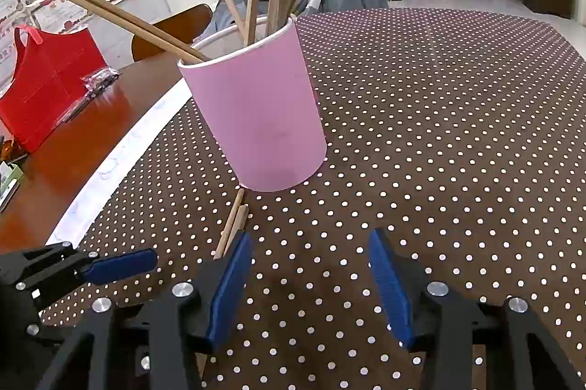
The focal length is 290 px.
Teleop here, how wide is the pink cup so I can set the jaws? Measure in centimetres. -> The real-world width of the pink cup is close to 7.2 cm.
